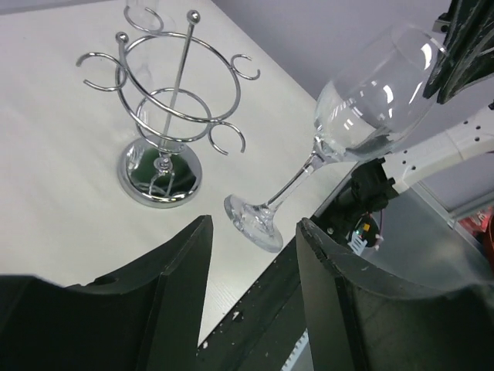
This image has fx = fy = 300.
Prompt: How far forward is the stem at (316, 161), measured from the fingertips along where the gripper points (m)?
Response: ~0.104m.

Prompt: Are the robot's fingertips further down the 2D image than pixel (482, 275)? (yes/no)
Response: No.

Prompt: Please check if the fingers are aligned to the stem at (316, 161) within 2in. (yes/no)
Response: No.

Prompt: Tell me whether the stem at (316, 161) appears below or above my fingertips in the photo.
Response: Above.

